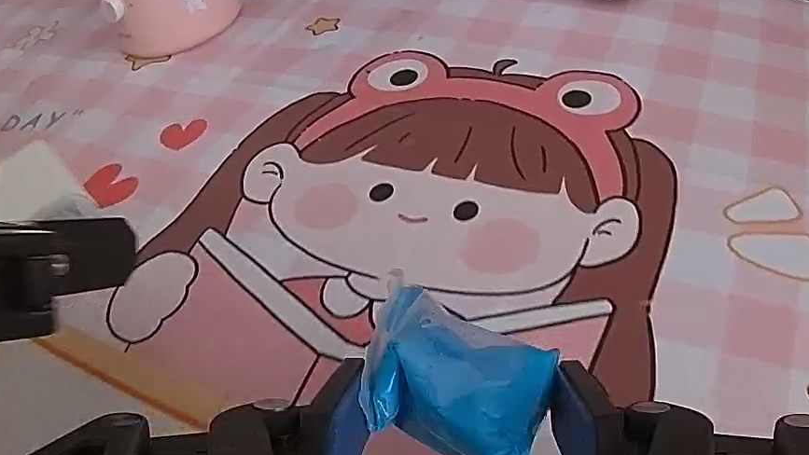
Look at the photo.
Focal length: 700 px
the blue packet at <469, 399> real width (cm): 4
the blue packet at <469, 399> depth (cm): 13
